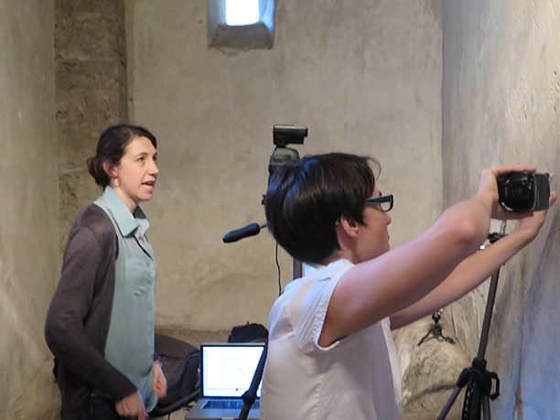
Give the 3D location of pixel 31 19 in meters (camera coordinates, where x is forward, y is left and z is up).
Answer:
(3.00, 1.28, 0.98)

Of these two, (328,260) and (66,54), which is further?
(66,54)

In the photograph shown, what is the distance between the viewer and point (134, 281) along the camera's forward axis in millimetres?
1631

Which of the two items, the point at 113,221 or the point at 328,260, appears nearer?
the point at 328,260

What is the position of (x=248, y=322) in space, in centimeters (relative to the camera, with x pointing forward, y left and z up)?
(343, 19, -68)

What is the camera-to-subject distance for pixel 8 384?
2.61 meters

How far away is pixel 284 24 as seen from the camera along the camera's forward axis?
3.48 m

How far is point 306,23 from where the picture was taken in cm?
346

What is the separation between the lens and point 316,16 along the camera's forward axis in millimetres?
3458

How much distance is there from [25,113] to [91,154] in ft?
1.53

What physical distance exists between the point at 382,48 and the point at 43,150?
6.63ft

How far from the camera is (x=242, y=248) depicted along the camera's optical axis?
3557 millimetres

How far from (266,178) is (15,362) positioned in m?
1.67

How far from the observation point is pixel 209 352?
249cm

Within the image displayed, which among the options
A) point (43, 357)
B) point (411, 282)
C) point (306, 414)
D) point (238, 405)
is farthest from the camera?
point (43, 357)

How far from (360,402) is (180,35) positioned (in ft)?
10.1

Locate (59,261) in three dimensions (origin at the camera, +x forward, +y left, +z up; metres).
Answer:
(3.32, 1.26, -0.29)

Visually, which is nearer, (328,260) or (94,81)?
(328,260)

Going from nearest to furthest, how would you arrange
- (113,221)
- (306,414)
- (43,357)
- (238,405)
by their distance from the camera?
(306,414) → (113,221) → (238,405) → (43,357)

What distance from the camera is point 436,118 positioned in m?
3.37

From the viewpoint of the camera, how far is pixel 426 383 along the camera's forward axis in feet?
8.08

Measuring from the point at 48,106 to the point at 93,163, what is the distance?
1615 mm

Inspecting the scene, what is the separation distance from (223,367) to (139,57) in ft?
6.82
